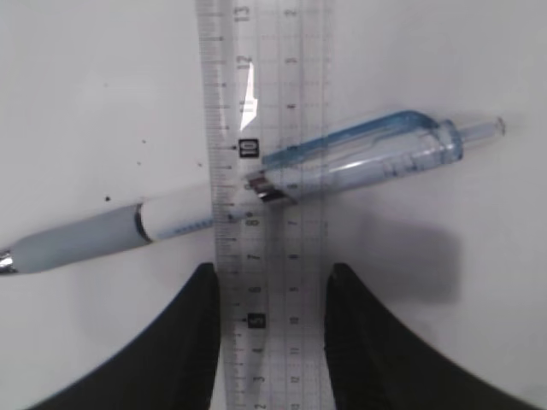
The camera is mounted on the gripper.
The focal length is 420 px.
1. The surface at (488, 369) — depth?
0.123 m
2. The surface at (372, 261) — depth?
0.120 m
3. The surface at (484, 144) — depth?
0.110 m
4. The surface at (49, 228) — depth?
0.126 m
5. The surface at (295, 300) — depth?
0.122 m
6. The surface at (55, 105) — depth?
0.118 m
